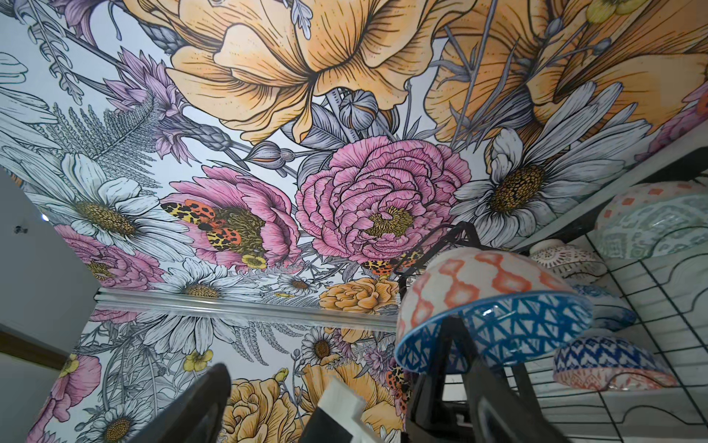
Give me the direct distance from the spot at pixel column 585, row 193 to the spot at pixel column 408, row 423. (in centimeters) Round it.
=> 50
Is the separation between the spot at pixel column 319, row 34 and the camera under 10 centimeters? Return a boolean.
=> False
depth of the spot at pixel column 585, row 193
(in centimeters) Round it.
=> 44
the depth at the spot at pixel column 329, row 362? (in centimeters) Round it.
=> 80
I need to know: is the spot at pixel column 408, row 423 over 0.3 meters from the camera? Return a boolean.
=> False
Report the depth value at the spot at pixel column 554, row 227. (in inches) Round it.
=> 20
